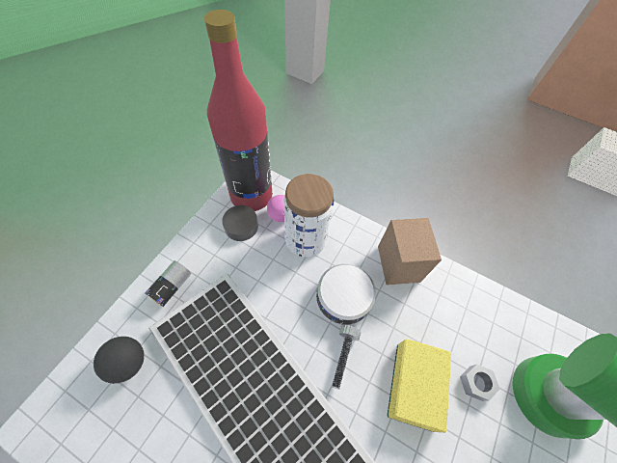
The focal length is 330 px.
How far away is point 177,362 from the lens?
0.440 metres

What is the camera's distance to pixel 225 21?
0.331m

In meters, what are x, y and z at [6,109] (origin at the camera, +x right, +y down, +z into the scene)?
(-1.674, -0.676, 1.838)

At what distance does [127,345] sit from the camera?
415 millimetres

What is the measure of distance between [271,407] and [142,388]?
0.174m

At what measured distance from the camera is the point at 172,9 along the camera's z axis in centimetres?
234.7

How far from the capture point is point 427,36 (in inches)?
93.18

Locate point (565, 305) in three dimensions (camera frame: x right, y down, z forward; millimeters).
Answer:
(1097, 315, 1416)

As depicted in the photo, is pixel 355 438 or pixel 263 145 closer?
pixel 355 438

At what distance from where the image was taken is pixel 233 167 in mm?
477

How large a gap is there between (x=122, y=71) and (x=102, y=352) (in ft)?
7.126

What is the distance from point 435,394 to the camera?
41.0 centimetres

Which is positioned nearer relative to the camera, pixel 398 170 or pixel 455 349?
pixel 455 349

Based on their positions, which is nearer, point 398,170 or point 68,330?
point 68,330

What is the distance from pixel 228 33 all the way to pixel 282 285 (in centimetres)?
33.7

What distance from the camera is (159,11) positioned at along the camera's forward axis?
2314 mm

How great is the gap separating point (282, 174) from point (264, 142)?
124.8cm
